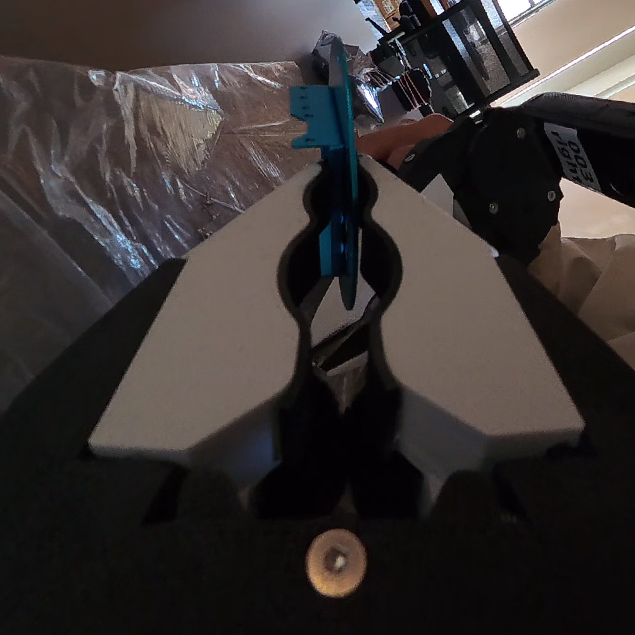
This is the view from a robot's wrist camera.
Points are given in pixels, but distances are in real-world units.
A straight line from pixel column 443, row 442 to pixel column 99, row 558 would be four centimetres long.
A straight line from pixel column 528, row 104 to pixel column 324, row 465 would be twenty-one centimetres long.
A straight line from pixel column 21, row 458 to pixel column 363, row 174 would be eight centimetres long.
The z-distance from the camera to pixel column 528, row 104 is twenty-five centimetres.
